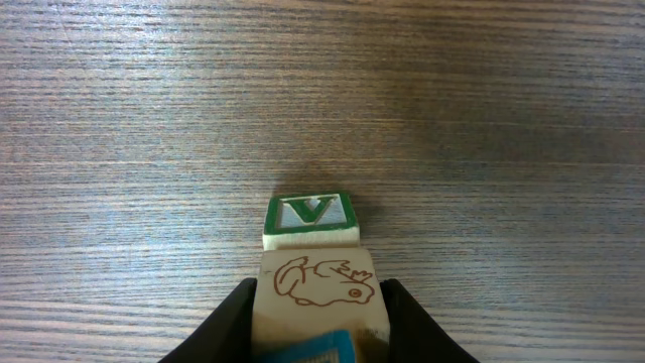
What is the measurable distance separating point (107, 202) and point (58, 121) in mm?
32

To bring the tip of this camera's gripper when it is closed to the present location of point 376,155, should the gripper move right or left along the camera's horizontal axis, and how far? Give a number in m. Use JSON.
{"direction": "right", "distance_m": 0.021}

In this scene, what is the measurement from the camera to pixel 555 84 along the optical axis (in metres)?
0.12

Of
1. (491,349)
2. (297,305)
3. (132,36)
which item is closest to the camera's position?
(297,305)

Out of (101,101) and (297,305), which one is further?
(101,101)

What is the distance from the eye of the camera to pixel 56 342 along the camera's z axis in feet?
0.48

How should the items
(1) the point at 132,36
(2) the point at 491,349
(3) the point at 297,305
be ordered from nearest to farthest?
(3) the point at 297,305, (1) the point at 132,36, (2) the point at 491,349

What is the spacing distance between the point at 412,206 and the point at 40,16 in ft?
0.47

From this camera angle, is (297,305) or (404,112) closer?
(297,305)

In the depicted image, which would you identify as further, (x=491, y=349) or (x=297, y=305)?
(x=491, y=349)

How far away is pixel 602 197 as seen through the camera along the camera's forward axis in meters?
0.14

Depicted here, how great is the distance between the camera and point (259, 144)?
0.393 ft

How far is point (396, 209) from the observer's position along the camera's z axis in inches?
5.24

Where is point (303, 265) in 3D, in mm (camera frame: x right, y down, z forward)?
(-5, 22, 88)

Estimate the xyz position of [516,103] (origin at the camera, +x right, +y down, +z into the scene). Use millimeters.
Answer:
(72, -29, 120)

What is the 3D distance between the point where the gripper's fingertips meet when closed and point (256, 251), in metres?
0.05

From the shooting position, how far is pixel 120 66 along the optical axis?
10.7cm

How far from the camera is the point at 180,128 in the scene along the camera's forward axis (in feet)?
0.38

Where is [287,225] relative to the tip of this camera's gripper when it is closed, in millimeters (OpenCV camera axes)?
(-10, -20, 9)

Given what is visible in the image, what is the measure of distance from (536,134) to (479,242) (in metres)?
0.05

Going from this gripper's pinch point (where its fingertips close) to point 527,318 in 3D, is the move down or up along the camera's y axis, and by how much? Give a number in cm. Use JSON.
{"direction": "down", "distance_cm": 3.3}

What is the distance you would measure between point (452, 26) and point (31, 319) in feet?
0.68

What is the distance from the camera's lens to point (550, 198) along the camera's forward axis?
0.14 m

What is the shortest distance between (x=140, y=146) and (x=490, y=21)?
13.0 cm

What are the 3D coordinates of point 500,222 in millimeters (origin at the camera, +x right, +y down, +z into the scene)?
(75, 17, 138)

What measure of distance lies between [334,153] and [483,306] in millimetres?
105

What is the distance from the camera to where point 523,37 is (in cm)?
11.2
